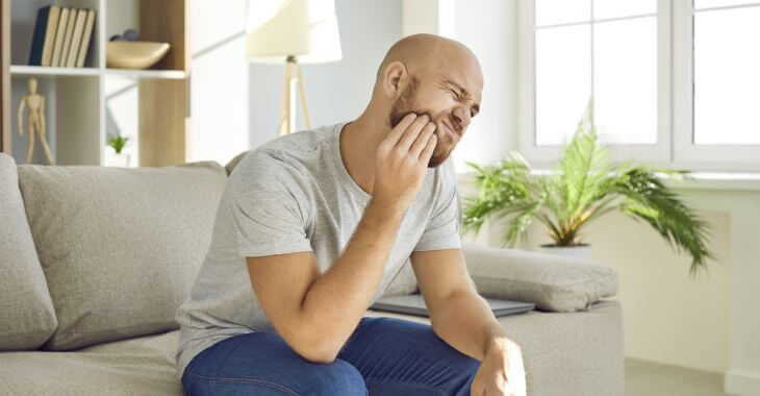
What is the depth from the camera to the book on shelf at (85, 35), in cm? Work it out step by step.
Edges: (93, 9), (79, 67)
Physical span across the line of sight ≈ 20.3 cm
Apparent span = sqrt((93 - 79)^2 + (67 - 9)^2) = 60 px
Focal length ≈ 1040 px
Depth = focal length * physical span / apparent span = 1040 * 20.3 / 60 = 351.9 cm
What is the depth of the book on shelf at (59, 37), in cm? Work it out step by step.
Edges: (65, 7), (55, 67)
Physical span across the line of sight ≈ 20.5 cm
Apparent span = sqrt((65 - 55)^2 + (67 - 7)^2) = 61 px
Depth = focal length * physical span / apparent span = 1040 * 20.5 / 61 = 349.5 cm
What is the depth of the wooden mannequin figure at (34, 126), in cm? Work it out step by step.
Edges: (35, 78), (47, 163)
Physical span across the line of sight ≈ 29.4 cm
Apparent span = sqrt((47 - 35)^2 + (163 - 78)^2) = 86 px
Depth = focal length * physical span / apparent span = 1040 * 29.4 / 86 = 355.5 cm
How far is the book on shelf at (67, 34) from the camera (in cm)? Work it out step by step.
Edges: (73, 8), (62, 66)
Physical span across the line of sight ≈ 19.9 cm
Apparent span = sqrt((73 - 62)^2 + (66 - 8)^2) = 59 px
Depth = focal length * physical span / apparent span = 1040 * 19.9 / 59 = 350.8 cm
